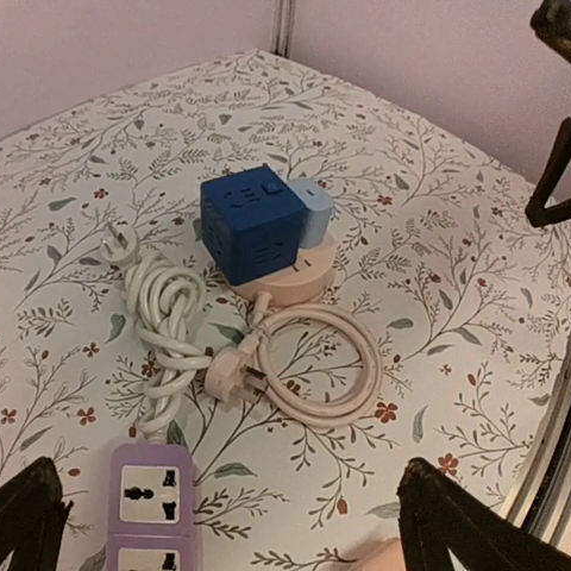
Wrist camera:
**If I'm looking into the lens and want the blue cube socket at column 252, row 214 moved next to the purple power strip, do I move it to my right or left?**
right

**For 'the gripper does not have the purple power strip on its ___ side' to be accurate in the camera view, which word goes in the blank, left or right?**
right

